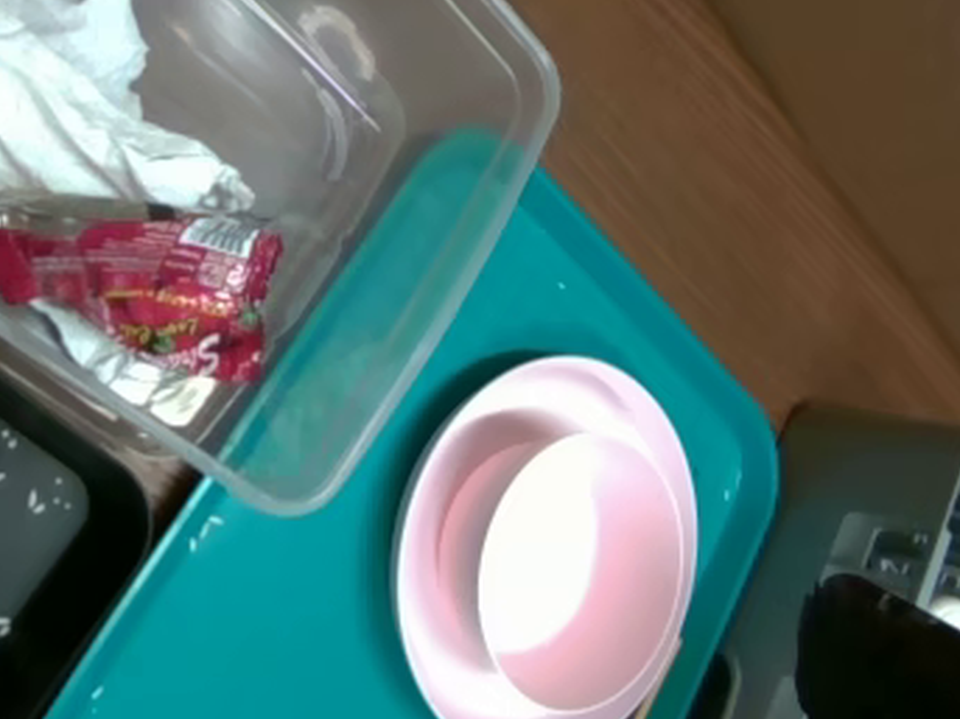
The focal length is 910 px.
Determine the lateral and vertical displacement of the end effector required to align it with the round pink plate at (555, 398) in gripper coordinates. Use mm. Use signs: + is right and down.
[+88, +167]
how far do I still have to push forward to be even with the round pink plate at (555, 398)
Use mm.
297
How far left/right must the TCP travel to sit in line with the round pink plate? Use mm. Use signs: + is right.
+88
